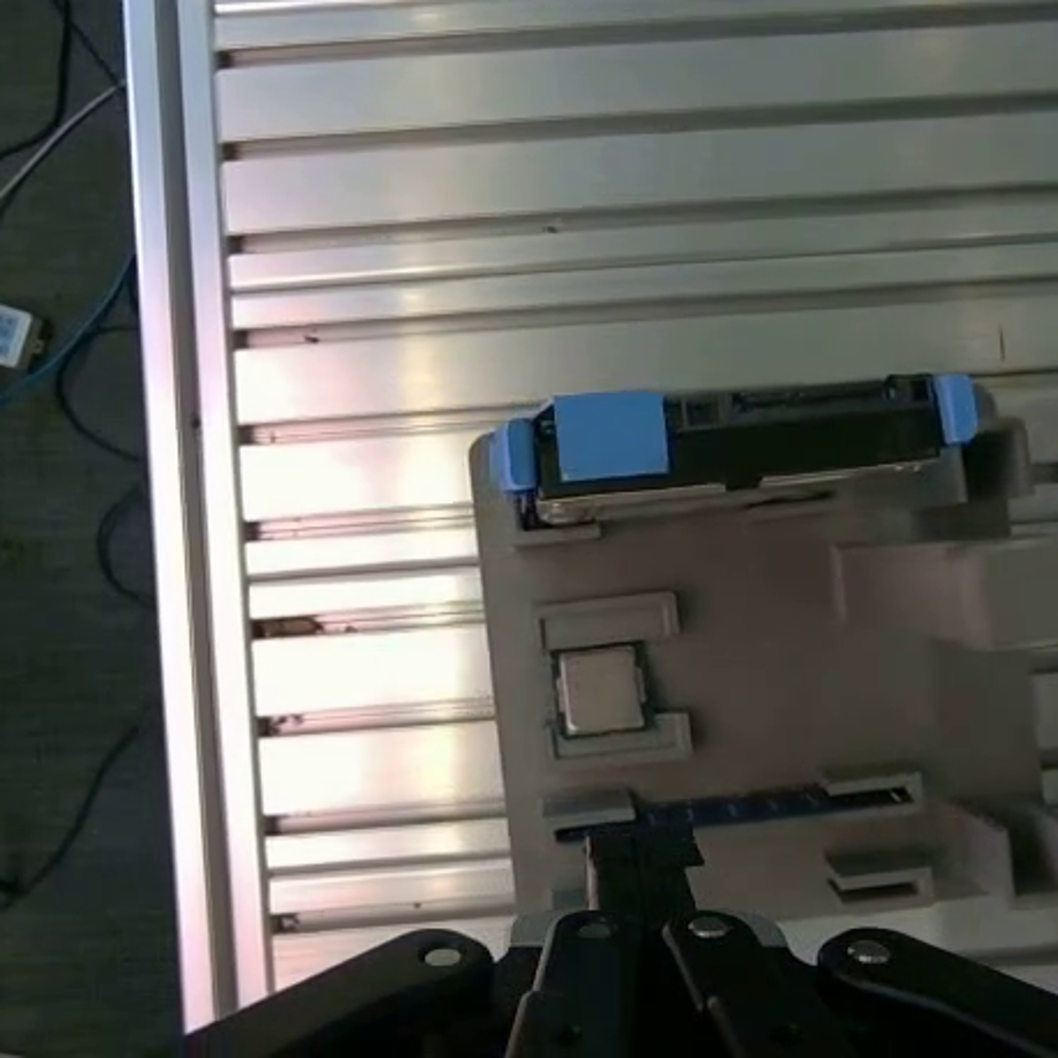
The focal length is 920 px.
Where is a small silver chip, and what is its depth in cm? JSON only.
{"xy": [599, 682], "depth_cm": 35.8}
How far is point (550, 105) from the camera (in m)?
0.39
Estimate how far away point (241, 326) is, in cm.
37.8
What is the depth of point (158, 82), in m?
0.38
